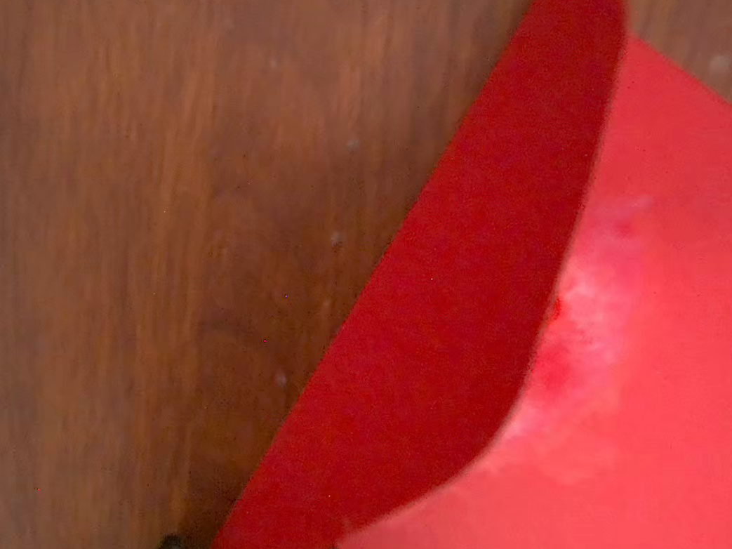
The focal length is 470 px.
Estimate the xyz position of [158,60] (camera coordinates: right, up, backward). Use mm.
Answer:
(-33, 32, -69)

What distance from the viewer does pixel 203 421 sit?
0.273 feet

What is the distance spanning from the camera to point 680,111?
0.088 m

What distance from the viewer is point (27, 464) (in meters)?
0.077

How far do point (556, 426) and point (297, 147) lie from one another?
6.5cm

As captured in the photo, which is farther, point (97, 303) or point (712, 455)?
point (712, 455)

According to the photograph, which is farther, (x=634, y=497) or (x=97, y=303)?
(x=634, y=497)

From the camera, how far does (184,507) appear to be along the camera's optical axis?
8.6 centimetres

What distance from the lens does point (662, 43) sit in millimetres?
89

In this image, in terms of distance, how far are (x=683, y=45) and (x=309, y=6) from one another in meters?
0.059

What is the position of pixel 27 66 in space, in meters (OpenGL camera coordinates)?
(-0.053, 0.031, -0.064)

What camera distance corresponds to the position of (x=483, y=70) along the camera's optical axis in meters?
0.083

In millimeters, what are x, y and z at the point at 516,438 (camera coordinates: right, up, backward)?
(25, -28, -94)

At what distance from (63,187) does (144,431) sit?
0.044 meters

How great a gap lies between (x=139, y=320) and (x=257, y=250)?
24mm

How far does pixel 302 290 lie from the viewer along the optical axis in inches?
3.25

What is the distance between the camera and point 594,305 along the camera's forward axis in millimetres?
91

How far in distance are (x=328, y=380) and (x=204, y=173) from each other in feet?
0.124

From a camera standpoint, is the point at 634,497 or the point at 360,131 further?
the point at 634,497

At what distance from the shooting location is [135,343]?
77mm
